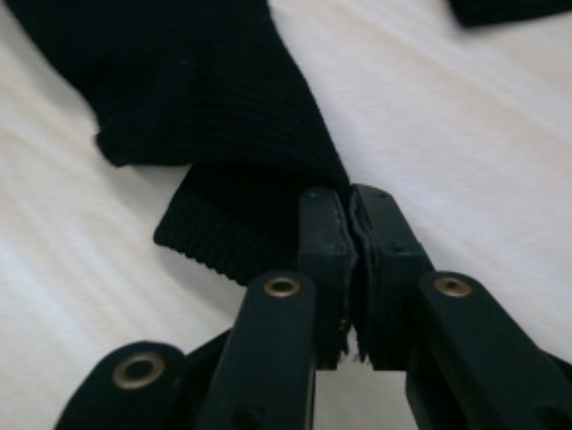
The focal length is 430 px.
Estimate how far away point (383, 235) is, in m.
0.083
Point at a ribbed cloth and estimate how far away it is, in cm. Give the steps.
Location: (150, 26)
Opposite edges: (99, 133), (271, 22)
Apparent size = √((271 - 99)² + (133 - 22)²) = 205 px
Physical size ≈ 7.5 cm
Distance = focal length · physical size / apparent size = 430 · 7.5 / 205 = 15.7 cm
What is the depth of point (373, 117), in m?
0.157
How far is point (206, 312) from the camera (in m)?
0.134
